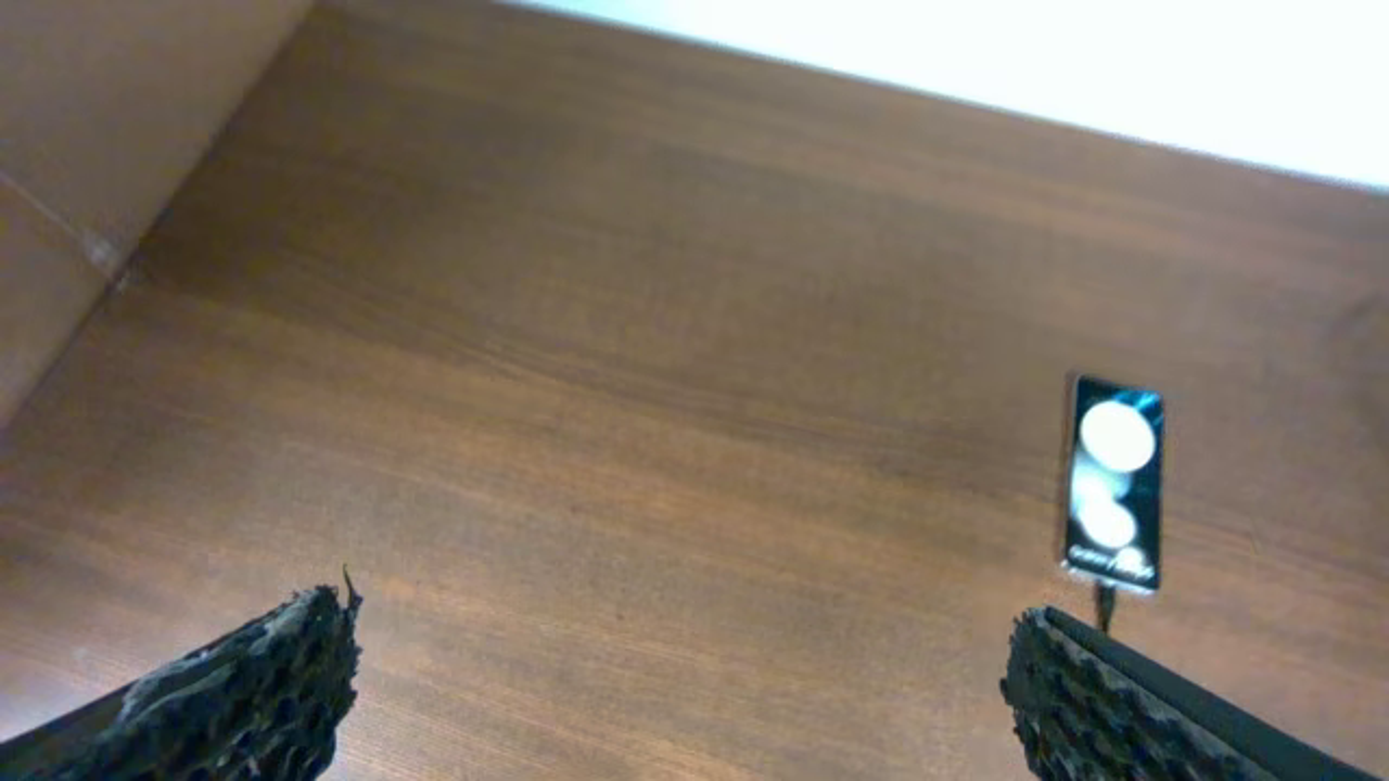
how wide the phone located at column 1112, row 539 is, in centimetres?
7.4 centimetres.
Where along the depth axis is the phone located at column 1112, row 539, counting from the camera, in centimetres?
52.2 centimetres.
